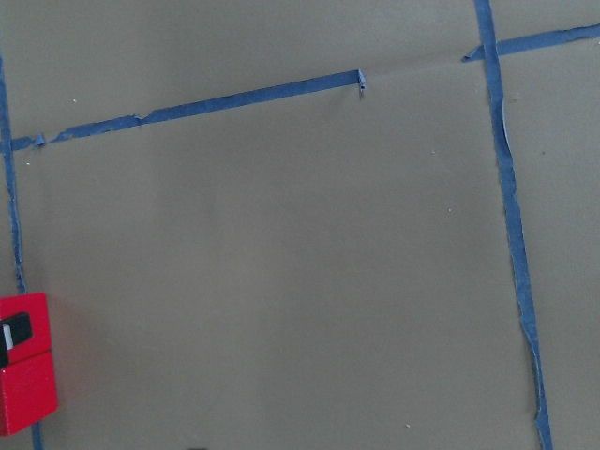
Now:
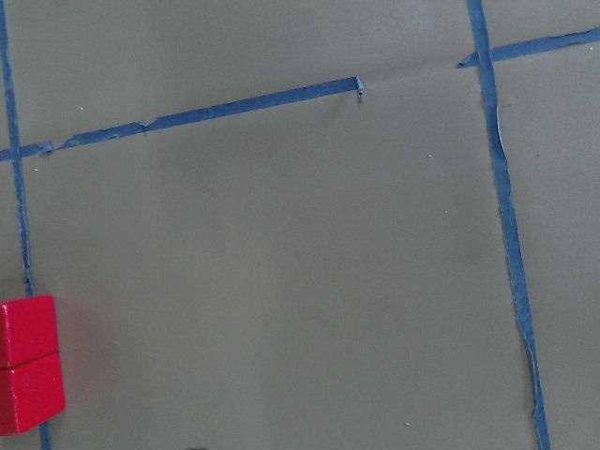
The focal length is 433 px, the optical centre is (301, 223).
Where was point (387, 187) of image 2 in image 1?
[389, 183]
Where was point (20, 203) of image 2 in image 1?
[11, 198]
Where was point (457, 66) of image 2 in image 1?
[463, 59]
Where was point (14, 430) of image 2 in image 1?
[5, 431]
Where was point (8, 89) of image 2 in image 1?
[0, 80]
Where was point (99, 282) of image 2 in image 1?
[93, 279]
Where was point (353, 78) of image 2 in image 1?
[355, 71]
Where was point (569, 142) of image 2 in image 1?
[576, 140]
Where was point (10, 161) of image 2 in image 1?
[2, 154]
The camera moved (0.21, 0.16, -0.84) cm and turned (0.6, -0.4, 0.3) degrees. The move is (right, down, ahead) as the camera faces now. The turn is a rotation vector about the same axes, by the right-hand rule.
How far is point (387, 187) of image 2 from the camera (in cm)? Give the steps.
Match in image 1: (389, 183)
Lens distortion: small
With the camera's turn undone = (389, 183) rotated by (-0.6, 0.4, -0.3) degrees = (392, 187)
Parallax in x = 392 - 387 = 5 px, too small to triangulate
Estimated depth ≈ 32.3 cm
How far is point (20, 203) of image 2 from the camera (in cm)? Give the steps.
Match in image 1: (11, 198)
Lens distortion: small
With the camera's turn undone = (11, 198) rotated by (-0.6, 0.4, -0.3) degrees = (15, 204)
Parallax in x = 15 - 20 = -5 px, too small to triangulate
Estimated depth ≈ 38.4 cm
